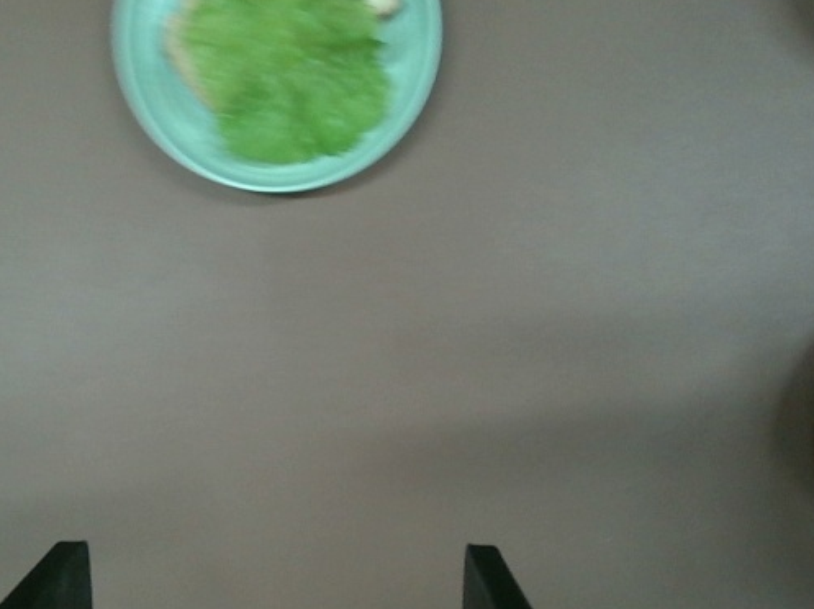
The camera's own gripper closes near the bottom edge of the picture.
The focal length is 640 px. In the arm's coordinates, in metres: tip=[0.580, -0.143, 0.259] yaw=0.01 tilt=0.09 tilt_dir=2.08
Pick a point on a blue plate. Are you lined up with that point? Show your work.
Blue plate: at (174, 118)
Spot straight below the gripper: (318, 432)
Gap right in the image ≈ -0.086 m
Gap up in the image ≈ 0.203 m
Image right, in the arm's axes = (cos(yaw), sin(yaw)) = (cos(0.01), sin(0.01)) = (1.000, 0.010)
Image up, in the arm's axes = (-sin(yaw), cos(yaw)) = (-0.010, 1.000)
Move = gap right · image right + gap up · image up = -0.086 · (1.000, 0.010) + 0.203 · (-0.010, 1.000) = (-0.088, 0.202) m
Target = tip + move = (0.580, -0.143) + (-0.088, 0.202) = (0.492, 0.059) m
Distance to move = √((-0.088)² + 0.202²) = 0.220 m
Lined up (within 0.02 m)? 0.220 ≥ 0.02, so no
